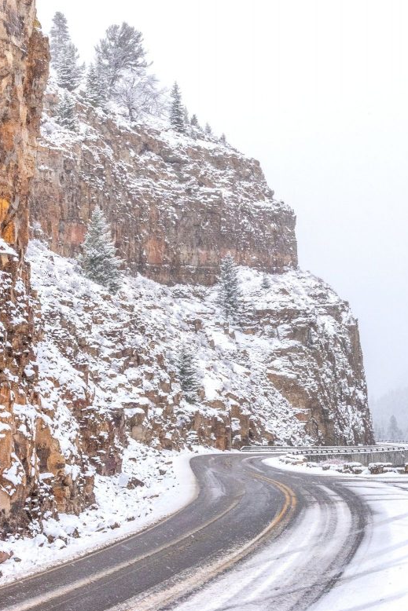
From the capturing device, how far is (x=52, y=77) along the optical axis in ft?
217

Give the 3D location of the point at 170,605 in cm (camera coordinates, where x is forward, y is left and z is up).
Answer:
(767, 47, -431)

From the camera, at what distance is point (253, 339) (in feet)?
216

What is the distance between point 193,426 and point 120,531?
3276 centimetres

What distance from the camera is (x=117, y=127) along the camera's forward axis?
65.6 metres

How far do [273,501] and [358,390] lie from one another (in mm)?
60488

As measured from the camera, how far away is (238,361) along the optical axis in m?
60.5

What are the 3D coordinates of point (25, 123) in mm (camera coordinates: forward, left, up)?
(18705, 6375, 6501)

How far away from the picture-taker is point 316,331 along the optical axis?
6924 centimetres

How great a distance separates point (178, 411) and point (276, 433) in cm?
1604

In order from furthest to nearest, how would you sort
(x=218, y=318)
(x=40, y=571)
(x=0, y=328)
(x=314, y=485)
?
1. (x=218, y=318)
2. (x=314, y=485)
3. (x=0, y=328)
4. (x=40, y=571)

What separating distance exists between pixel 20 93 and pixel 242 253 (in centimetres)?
5815

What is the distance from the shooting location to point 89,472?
17.1m

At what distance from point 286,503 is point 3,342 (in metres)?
9.63

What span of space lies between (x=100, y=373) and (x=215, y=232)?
48.2m

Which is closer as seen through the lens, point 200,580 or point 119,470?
point 200,580

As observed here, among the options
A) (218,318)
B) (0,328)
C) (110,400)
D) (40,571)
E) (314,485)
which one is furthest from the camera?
(218,318)

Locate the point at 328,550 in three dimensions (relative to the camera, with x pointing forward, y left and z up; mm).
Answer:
(10342, -2406, -4717)

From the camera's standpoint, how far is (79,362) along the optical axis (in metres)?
22.4

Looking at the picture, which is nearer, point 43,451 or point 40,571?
point 40,571

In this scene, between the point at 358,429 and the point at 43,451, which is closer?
the point at 43,451

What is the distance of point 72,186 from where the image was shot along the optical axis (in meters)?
53.0

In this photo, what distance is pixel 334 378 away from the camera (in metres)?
68.6
